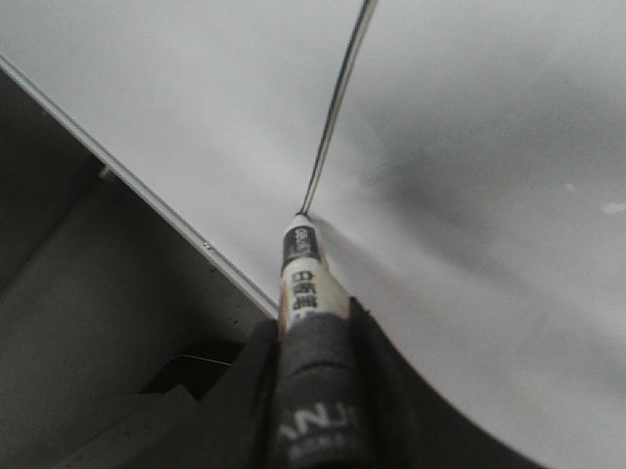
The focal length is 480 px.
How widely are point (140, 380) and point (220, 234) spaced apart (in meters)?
0.821

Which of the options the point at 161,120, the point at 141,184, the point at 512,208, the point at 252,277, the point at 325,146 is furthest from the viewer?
the point at 141,184

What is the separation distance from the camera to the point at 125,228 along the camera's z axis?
1.065 metres

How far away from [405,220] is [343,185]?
2.5 cm

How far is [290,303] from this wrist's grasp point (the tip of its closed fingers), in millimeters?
17

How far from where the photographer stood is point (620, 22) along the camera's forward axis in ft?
0.292

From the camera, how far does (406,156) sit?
0.140 metres

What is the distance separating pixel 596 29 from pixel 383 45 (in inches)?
1.93

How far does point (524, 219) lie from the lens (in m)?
0.124

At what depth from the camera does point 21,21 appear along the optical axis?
10.91 inches

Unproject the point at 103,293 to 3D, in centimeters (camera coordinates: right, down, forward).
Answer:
(-44.4, 15.1, 104.0)

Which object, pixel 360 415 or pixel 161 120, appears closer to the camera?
pixel 360 415

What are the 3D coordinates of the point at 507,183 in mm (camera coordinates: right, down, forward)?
(50, -10, 122)

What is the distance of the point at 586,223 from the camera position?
4.47 inches

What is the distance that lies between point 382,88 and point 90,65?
18.2 centimetres

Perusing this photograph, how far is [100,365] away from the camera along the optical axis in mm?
999

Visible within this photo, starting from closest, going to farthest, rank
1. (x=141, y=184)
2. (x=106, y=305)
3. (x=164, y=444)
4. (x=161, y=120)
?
(x=164, y=444) < (x=161, y=120) < (x=141, y=184) < (x=106, y=305)

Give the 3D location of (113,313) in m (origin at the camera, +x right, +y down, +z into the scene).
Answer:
(-0.416, 0.191, 1.029)

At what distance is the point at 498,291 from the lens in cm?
14.7

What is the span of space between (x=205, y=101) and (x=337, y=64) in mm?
75

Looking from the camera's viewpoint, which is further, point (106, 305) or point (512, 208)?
point (106, 305)

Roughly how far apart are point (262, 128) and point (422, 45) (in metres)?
0.076

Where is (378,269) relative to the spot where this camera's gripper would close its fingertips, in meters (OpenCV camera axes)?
(0.023, -0.014, 0.068)

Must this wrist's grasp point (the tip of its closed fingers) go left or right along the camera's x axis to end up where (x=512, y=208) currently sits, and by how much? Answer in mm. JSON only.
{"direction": "right", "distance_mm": 49}

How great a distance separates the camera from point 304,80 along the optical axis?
150 millimetres

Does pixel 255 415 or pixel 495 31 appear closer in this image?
pixel 255 415

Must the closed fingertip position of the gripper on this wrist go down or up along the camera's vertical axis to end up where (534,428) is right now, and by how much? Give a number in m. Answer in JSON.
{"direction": "down", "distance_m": 0.042}
